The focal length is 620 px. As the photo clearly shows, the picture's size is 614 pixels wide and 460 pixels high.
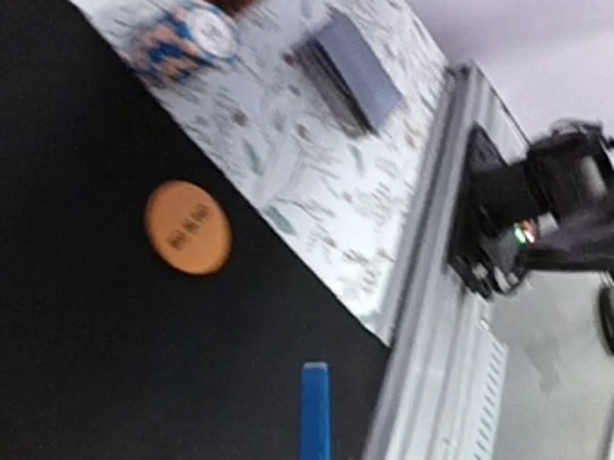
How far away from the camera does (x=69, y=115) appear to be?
0.917ft

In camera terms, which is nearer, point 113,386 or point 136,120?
point 113,386

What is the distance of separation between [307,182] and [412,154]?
150 mm

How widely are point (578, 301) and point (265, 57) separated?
555mm

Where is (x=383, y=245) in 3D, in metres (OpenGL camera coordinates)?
(0.055, -0.011, -0.447)

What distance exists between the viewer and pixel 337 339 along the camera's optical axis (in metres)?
0.38

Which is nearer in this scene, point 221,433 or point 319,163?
point 221,433

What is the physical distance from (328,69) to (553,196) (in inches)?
9.07

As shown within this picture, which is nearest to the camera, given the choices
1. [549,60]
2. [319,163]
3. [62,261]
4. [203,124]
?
[62,261]

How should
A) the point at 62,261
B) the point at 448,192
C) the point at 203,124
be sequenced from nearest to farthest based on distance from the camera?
1. the point at 62,261
2. the point at 203,124
3. the point at 448,192

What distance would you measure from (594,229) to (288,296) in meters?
0.25

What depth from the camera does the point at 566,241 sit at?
11.5 centimetres

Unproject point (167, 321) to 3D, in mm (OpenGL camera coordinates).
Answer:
(-67, -44, -290)

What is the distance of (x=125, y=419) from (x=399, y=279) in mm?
246

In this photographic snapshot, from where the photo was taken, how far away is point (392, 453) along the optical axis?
1.263 feet

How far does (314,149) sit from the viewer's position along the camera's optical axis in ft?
1.37

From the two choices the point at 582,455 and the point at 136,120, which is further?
the point at 582,455

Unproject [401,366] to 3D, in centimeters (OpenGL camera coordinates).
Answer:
(6.5, -9.5, -42.0)

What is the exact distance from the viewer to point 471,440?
459mm

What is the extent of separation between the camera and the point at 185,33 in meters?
0.29

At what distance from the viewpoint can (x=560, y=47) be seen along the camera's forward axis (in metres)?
0.66

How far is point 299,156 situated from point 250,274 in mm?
101

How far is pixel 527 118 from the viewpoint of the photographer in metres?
0.74
